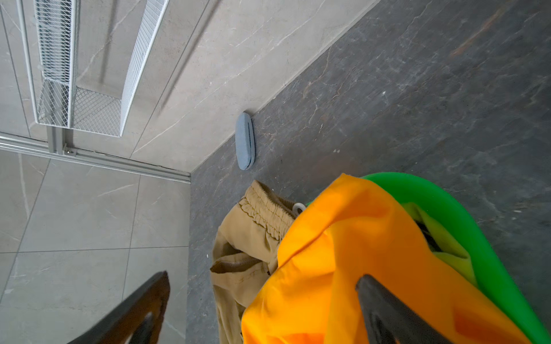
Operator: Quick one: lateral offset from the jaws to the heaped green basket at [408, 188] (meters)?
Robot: 0.142 m to the right, approximately.
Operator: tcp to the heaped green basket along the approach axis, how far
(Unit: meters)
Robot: 0.096 m from the fingertips.
